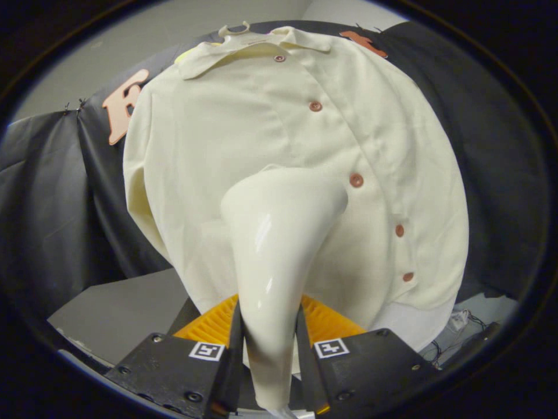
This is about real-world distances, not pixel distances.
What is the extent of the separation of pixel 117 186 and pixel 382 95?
79.4 centimetres

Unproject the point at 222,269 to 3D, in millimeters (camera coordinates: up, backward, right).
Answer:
(-70, -178, -57)

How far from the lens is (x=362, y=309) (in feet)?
0.584

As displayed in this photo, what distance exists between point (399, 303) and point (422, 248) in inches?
3.78

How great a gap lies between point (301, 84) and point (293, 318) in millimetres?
252

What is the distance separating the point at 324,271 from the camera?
18.3 centimetres

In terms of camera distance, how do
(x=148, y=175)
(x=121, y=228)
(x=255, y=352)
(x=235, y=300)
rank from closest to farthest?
(x=255, y=352)
(x=235, y=300)
(x=148, y=175)
(x=121, y=228)

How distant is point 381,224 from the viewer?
0.601 ft

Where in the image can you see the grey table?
[128,308]

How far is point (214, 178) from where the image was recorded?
0.573ft

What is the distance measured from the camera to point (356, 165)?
0.180 m

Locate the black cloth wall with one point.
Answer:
[46, 192]

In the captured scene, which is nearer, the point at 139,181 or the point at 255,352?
the point at 255,352

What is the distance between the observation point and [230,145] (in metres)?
0.174

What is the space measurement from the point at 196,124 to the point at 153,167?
0.070 metres

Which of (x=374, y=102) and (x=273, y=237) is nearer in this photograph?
(x=273, y=237)

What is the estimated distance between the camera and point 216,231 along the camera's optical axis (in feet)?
0.578

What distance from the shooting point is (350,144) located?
0.178 meters

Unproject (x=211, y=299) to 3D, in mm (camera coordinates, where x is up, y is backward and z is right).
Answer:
(-113, -179, -73)
